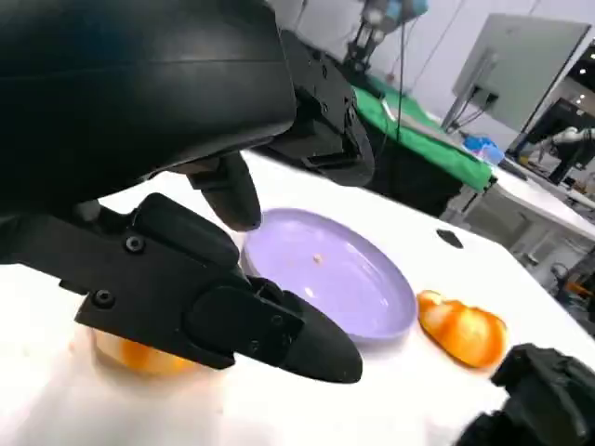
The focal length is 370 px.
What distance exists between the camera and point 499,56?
1.425 metres

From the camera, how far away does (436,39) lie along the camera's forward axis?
202.2 centimetres

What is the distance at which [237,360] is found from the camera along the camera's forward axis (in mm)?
267

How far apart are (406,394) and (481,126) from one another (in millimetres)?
2190

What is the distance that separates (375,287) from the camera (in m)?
0.422

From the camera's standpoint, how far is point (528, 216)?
1.168m

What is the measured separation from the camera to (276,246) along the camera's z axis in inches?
15.83

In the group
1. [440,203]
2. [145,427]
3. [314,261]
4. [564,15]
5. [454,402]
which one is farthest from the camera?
[564,15]

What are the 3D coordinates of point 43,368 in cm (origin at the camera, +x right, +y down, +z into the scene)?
(-14.8, 8.2, 20.6)

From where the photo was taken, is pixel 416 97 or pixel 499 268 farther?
pixel 416 97

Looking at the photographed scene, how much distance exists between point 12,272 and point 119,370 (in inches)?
4.12

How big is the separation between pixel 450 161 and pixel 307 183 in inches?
21.33

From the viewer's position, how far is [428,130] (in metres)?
1.089

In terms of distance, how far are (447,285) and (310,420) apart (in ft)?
1.124

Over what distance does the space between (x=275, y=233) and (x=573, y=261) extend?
97.22 inches

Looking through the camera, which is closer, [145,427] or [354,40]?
[145,427]

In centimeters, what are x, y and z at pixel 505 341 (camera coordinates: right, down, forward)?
(21.4, 12.4, 38.2)

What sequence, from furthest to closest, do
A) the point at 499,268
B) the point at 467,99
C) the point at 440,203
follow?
the point at 467,99, the point at 440,203, the point at 499,268

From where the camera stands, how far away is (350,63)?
1343 mm

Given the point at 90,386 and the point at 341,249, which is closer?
the point at 90,386

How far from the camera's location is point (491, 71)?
57.36 inches

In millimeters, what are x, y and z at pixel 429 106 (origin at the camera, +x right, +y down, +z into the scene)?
(771, -717, 2207)

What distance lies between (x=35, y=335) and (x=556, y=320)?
689 millimetres
